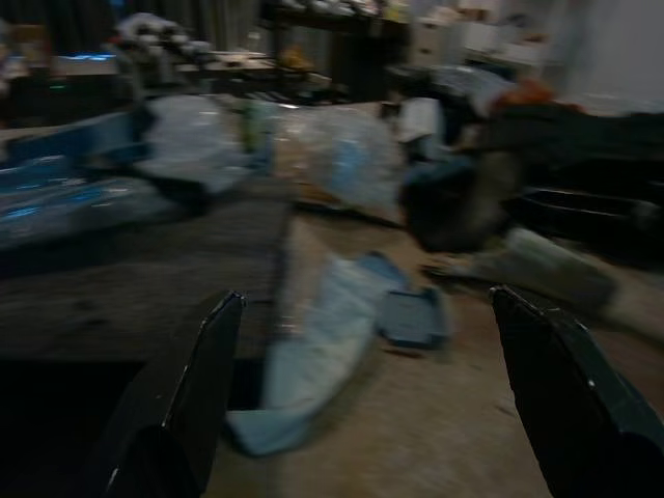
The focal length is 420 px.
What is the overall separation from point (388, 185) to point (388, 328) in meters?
0.15

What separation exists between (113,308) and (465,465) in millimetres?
153

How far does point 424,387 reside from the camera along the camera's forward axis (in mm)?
206

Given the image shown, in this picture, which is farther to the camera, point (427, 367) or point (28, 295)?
point (427, 367)

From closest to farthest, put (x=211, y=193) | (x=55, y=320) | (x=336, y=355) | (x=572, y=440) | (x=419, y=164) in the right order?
(x=572, y=440)
(x=55, y=320)
(x=336, y=355)
(x=211, y=193)
(x=419, y=164)

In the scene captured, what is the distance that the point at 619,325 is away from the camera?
0.26m

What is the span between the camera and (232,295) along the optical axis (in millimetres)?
101

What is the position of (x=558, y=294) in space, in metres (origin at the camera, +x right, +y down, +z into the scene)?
(0.145, 0.030, 0.279)

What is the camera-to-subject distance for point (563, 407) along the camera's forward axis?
0.08m

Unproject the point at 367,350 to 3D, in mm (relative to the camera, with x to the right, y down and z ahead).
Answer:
(16, 55, 229)

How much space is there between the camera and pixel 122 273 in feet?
0.62

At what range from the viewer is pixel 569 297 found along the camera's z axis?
278 millimetres

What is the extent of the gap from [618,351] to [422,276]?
12.2 centimetres

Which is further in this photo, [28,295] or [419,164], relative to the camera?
[419,164]

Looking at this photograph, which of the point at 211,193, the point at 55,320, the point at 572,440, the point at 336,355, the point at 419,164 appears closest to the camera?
the point at 572,440

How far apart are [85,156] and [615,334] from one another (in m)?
0.34

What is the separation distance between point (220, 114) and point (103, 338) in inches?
8.32

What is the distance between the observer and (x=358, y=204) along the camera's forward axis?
1.151 ft

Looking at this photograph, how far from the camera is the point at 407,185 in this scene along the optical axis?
395mm

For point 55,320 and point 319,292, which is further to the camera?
point 319,292

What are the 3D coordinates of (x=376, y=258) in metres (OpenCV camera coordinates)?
(0.028, 0.007, 0.305)

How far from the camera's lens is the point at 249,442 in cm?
17.2

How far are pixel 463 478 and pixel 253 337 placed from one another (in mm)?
100
